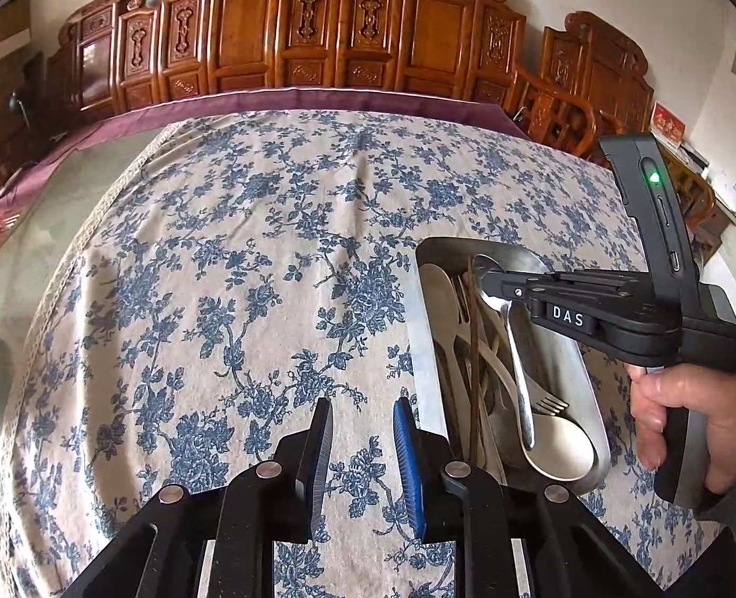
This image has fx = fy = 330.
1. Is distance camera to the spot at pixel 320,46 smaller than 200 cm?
yes
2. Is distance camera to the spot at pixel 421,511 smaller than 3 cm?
no
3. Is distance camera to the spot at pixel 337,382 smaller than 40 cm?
yes
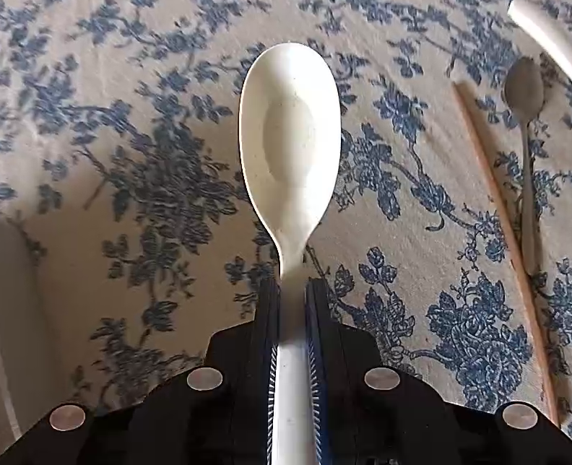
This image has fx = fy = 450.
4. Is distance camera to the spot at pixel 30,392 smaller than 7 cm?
no
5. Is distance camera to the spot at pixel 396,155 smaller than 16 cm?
no
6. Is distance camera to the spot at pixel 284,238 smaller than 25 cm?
yes
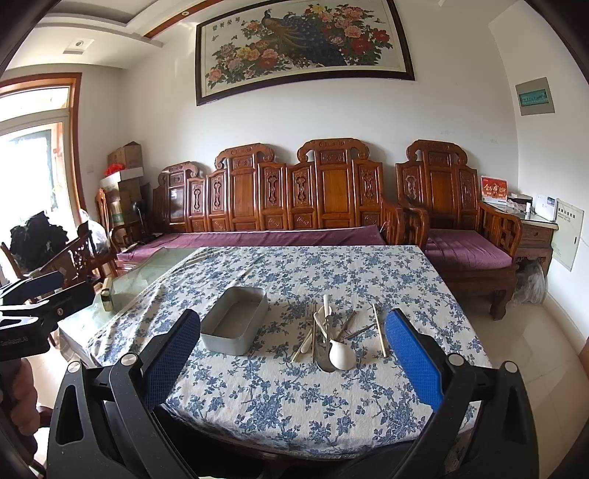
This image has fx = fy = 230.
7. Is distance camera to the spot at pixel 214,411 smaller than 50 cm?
yes
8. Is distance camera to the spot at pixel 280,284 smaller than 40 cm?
no
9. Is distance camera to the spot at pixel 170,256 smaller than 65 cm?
no
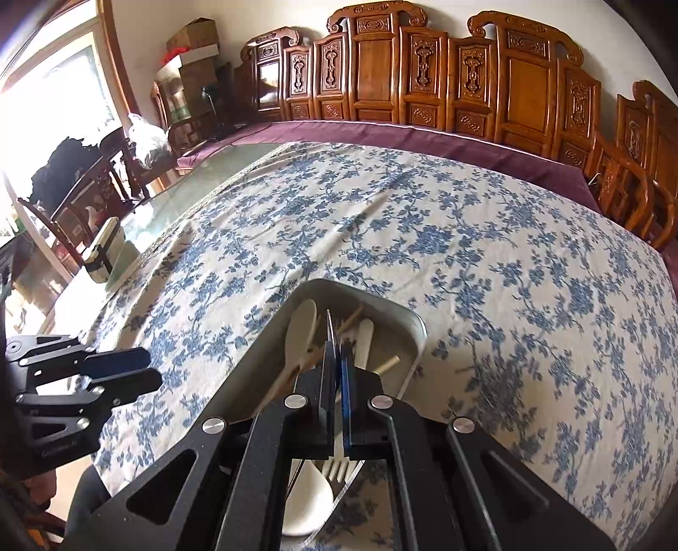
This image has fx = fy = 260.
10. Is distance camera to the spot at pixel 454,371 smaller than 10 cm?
no
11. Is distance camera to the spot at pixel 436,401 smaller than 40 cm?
yes
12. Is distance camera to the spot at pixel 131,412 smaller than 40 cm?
yes
